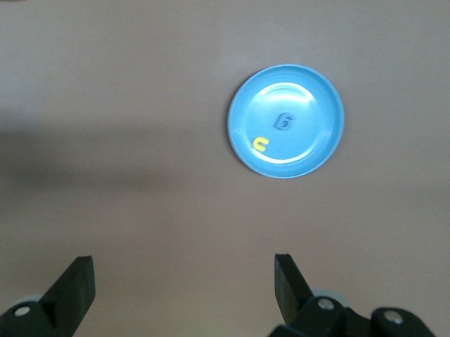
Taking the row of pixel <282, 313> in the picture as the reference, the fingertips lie above it.
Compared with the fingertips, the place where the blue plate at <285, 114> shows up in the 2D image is higher.
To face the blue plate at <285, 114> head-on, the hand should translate 15.6 centimeters to the right and 7.3 centimeters up.
